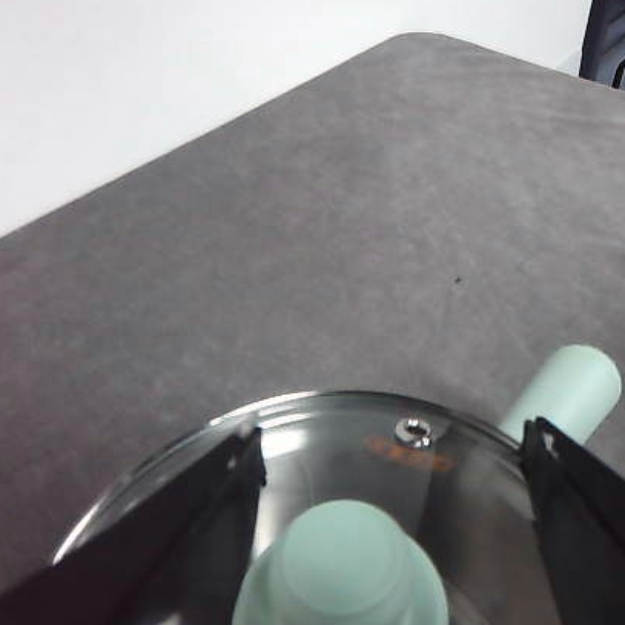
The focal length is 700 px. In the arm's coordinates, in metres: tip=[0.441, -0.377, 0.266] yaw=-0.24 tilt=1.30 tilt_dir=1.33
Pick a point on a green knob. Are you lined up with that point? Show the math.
Green knob: pixel (338, 582)
Going straight down, the gripper lands at: (402, 577)
Error right in the image: about -0.013 m
Error up in the image: about -0.002 m
Image right, in the arm's axes = (cos(yaw), sin(yaw)) = (cos(-0.24), sin(-0.24)) = (0.971, -0.238)
Image up, in the arm's axes = (-sin(yaw), cos(yaw)) = (0.238, 0.971)
Move = error right * image right + error up * image up = -0.013 * (0.971, -0.238) + (-0.002) * (0.238, 0.971) = (-0.013, 0.001) m
Target = tip + move = (0.441, -0.377) + (-0.013, 0.001) = (0.428, -0.376) m
Distance to move = sqrt((-0.013)^2 + 0.001^2) = 0.013 m
Lined up (within 0.02 m)? 0.013 < 0.02, so yes
